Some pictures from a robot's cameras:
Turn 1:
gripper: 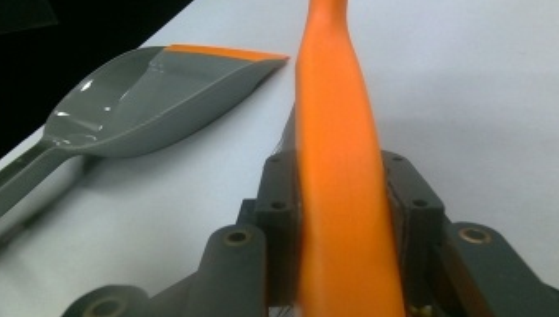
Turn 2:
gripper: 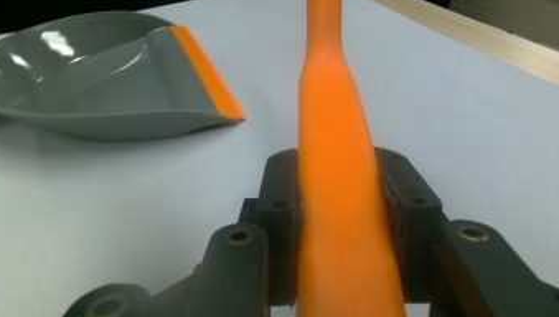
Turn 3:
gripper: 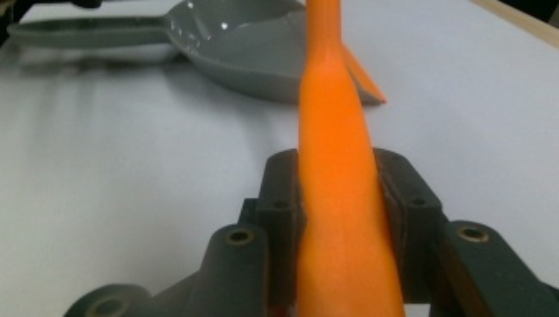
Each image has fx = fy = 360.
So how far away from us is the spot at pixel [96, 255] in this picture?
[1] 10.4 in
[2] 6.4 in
2
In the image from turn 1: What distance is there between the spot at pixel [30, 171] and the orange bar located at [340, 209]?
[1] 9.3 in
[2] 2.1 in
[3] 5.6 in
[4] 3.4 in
1
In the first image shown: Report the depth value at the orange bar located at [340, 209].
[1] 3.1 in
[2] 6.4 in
1
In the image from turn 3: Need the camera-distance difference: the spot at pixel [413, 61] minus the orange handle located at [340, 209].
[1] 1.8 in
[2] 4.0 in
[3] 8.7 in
3
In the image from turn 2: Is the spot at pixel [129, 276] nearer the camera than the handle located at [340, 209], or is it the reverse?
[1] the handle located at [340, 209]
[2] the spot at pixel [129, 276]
1
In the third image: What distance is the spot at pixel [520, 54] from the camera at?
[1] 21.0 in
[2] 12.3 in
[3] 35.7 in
2
